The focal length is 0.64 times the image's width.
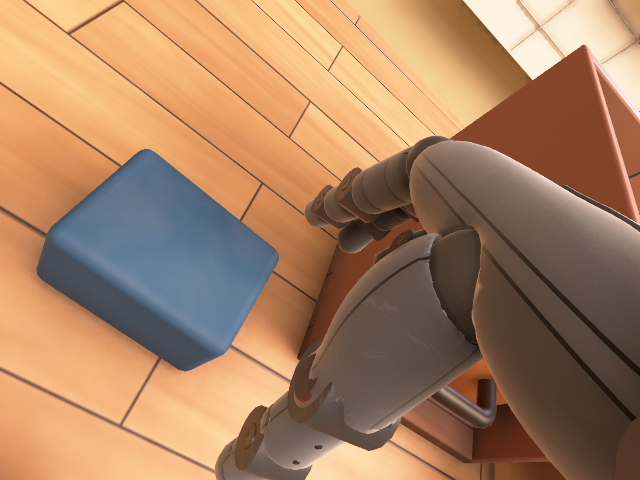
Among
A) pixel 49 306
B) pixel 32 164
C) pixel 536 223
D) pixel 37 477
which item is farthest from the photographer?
pixel 32 164

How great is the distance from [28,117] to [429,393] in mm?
339

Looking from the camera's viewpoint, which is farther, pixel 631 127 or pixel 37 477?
pixel 631 127

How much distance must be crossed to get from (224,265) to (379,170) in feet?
0.495

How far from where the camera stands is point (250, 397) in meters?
0.318

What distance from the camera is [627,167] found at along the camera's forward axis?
1.077 ft

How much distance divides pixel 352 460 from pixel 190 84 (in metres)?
0.375

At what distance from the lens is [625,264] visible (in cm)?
6.2

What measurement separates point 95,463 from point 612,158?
0.329 metres

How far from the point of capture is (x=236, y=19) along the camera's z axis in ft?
1.619

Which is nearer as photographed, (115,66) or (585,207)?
(585,207)

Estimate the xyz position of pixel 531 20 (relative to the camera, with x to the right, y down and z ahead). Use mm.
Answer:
(524, -544, 1036)

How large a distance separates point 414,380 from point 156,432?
0.791ft

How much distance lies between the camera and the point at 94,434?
251 mm

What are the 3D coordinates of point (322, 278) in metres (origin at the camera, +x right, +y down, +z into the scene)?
(0.002, 0.038, 0.410)

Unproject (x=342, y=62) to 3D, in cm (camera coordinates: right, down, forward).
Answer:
(3.2, -25.4, 59.8)

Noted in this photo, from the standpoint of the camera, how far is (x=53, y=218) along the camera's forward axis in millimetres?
286

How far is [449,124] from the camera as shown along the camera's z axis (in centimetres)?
73.0

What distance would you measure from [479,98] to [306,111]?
1062 millimetres

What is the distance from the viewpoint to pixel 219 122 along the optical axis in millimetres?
412

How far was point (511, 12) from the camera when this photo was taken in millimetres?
1036

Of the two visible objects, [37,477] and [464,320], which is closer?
[464,320]

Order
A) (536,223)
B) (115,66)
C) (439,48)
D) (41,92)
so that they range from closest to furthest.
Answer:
(536,223) < (41,92) < (115,66) < (439,48)
